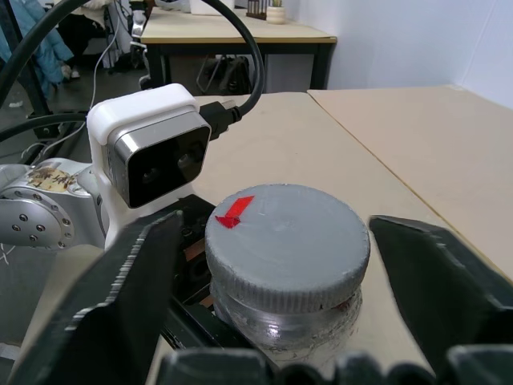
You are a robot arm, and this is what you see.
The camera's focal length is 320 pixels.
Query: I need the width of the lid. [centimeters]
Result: 4.6 centimeters
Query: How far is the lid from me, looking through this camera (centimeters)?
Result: 8.9 centimeters
